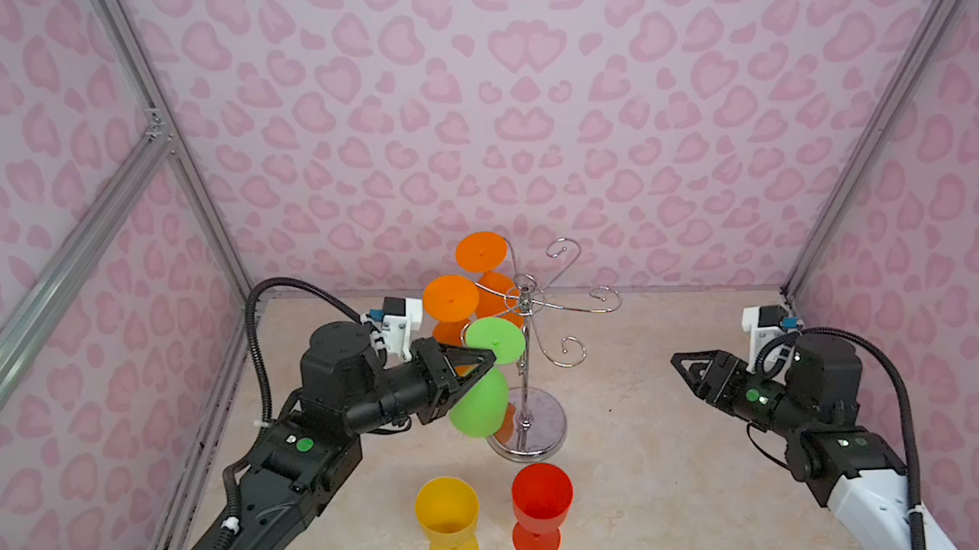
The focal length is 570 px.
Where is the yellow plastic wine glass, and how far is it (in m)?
(445, 506), 0.804 m
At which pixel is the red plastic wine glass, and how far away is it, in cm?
(541, 495), 76.4 cm
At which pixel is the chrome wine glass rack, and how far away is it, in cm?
(534, 426), 104.2 cm
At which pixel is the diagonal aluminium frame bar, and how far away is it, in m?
(43, 308), 0.672 m
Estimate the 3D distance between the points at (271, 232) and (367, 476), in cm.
53.2
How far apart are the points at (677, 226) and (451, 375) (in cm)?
71.2
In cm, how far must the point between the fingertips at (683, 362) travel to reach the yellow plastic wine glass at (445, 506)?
39.0
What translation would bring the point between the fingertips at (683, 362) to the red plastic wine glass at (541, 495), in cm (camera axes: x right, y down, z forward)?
-20.0, 17.8, -2.9
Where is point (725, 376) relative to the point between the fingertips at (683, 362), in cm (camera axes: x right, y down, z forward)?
1.5, 1.4, -10.5
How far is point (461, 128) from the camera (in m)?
0.99
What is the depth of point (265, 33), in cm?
86.1
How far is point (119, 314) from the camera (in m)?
0.87
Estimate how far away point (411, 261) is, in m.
1.20
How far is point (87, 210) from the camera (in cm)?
79.0
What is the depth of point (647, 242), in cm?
117.7
